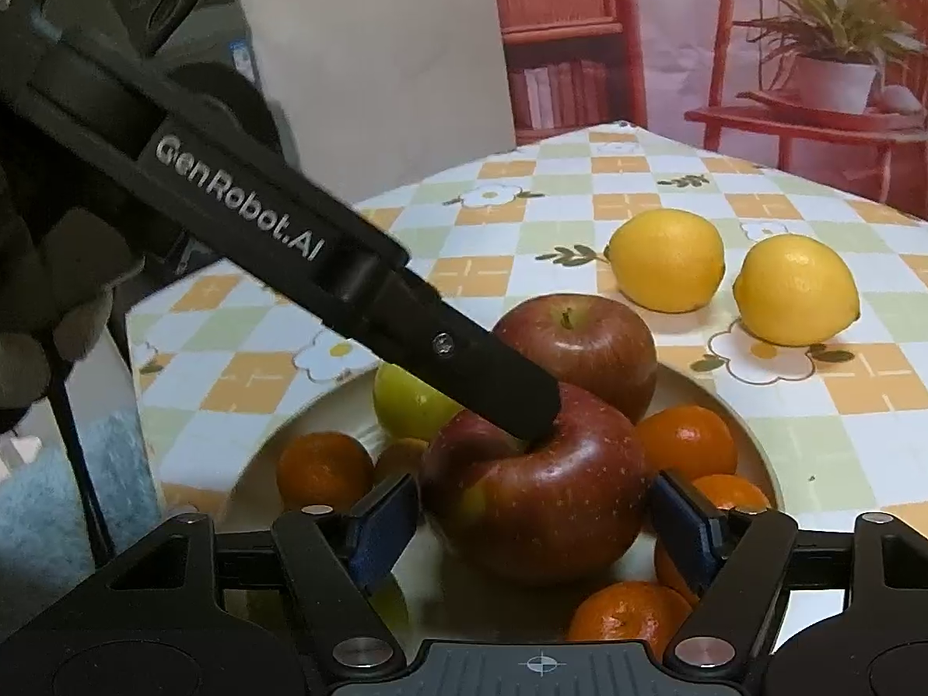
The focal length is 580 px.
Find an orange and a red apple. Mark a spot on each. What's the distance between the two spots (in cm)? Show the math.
Orange: pixel (326, 467), depth ≈ 18.7 cm
Red apple: pixel (551, 513), depth ≈ 12.7 cm
Offset in the image plane ≈ 7.5 cm
Depth offset = 18.7 - 12.7 = 6.0 cm
Total distance = sqrt(offset in the image plane^2 + depth offset^2) = sqrt(7.5^2 + 6.0^2) = 9.6 cm
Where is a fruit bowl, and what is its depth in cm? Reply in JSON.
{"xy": [455, 600], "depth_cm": 18.0}
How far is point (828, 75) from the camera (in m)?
0.76
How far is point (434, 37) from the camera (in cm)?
107.8
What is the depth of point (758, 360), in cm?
27.3
